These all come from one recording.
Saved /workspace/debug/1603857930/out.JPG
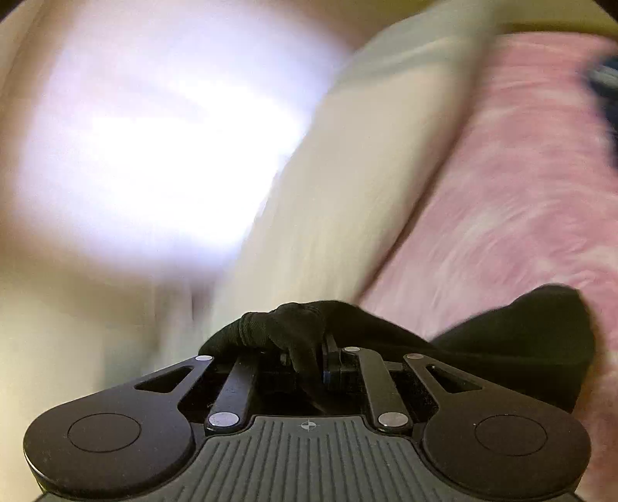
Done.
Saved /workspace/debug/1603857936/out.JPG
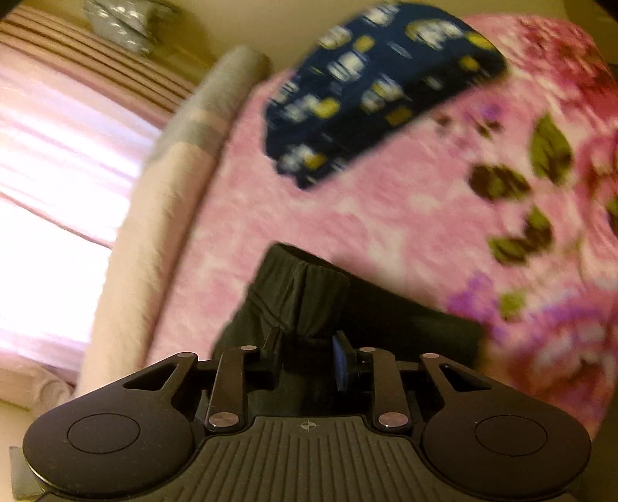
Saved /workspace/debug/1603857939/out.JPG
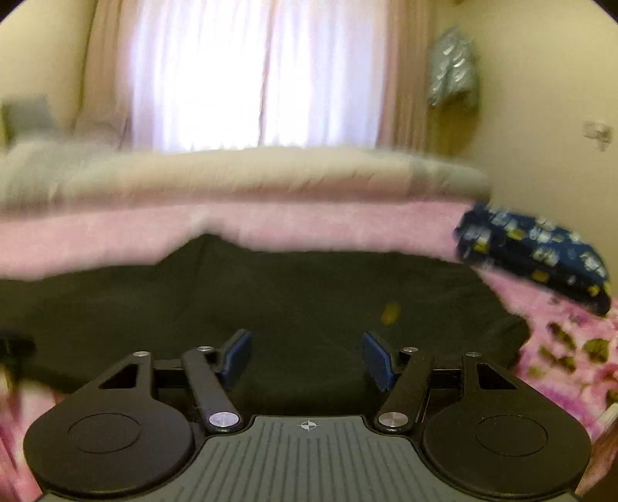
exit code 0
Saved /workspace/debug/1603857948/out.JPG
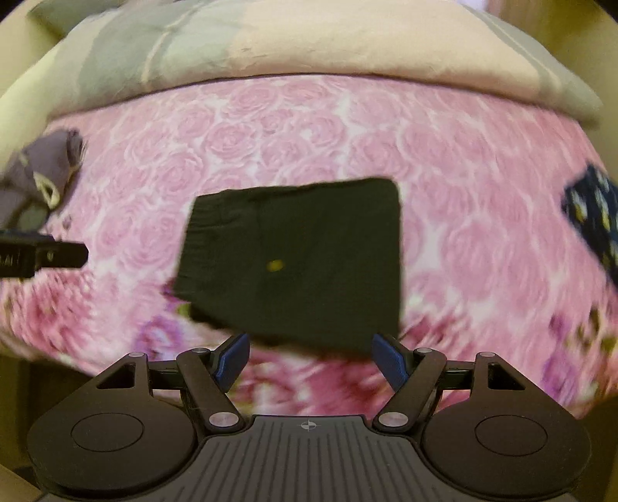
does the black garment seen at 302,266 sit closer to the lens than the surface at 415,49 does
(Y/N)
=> Y.
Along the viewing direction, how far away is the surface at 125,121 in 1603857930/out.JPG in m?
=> 1.24
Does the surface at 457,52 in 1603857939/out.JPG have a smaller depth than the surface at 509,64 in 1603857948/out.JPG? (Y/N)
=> N.
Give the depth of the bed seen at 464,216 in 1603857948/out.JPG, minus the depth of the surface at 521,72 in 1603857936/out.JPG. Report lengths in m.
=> 0.24
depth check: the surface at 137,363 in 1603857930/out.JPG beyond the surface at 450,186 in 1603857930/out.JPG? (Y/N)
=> Y.
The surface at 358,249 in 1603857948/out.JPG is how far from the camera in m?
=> 0.36
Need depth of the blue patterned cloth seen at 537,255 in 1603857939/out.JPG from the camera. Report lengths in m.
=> 0.35
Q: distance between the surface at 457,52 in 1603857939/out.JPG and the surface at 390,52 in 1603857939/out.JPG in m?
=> 0.47
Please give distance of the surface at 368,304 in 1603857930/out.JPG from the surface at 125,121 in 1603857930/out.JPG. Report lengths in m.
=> 1.62
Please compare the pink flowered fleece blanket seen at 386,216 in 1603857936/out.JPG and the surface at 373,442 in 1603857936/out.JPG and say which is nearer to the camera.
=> surface at 373,442 in 1603857936/out.JPG
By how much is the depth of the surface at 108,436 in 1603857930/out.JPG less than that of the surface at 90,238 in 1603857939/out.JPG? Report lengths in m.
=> 0.42
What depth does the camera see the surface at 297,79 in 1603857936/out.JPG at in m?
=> 0.37
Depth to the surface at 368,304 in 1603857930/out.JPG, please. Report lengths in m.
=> 0.57
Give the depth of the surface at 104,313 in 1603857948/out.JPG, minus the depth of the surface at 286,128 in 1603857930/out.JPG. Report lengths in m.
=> -1.13
